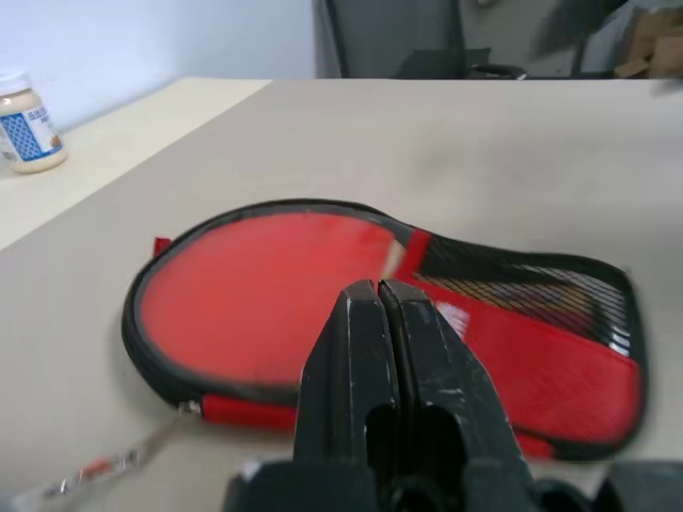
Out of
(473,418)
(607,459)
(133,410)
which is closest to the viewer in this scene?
(473,418)

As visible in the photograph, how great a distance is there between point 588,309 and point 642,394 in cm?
4.3

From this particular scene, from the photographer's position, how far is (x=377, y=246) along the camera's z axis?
259 mm

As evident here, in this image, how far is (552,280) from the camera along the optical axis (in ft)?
0.699

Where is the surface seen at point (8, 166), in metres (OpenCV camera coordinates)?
(-0.454, -0.125, 0.560)

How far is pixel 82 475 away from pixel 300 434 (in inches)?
7.10

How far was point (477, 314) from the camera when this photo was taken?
0.650ft

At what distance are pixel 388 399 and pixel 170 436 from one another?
17.6 cm

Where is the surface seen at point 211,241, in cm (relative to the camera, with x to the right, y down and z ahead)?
(-9.2, -1.2, 29.6)

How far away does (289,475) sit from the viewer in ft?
0.161

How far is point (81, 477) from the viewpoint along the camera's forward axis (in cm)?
18.4

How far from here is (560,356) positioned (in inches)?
7.06

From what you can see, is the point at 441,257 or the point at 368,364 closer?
the point at 368,364

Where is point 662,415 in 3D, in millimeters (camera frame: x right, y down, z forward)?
(141, 69, 181)

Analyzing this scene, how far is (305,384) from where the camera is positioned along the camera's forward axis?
2.67 inches

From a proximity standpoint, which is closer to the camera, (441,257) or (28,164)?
(441,257)

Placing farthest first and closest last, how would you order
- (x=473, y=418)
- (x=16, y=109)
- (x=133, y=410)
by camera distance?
1. (x=16, y=109)
2. (x=133, y=410)
3. (x=473, y=418)

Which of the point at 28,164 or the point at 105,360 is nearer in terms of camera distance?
the point at 105,360

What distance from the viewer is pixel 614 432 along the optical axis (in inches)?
6.22

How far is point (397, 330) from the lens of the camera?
7.3 cm

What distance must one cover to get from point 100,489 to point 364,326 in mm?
177

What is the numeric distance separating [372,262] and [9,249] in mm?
351

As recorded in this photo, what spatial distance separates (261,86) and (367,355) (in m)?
0.728
